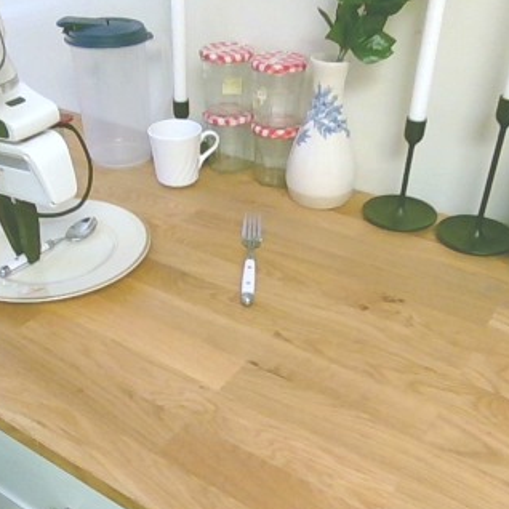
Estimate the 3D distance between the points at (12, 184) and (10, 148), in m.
0.060
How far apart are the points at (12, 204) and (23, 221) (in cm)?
2.4
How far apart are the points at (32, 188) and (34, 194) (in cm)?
0.8
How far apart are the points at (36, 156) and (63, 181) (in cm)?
4.1
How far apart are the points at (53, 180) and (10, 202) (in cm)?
9.9
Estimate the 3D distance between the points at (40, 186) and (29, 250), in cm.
13.1
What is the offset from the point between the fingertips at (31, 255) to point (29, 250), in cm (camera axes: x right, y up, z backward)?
0.5, 0.4, 2.0
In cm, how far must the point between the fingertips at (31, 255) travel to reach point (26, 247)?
2.8
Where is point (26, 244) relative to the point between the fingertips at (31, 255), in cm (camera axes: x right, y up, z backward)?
0.4, 1.0, 3.0
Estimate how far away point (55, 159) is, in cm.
65.9
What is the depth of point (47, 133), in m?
0.658
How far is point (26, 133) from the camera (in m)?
0.631
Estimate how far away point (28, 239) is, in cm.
76.1
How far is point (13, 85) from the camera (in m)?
0.655
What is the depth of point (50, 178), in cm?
65.8
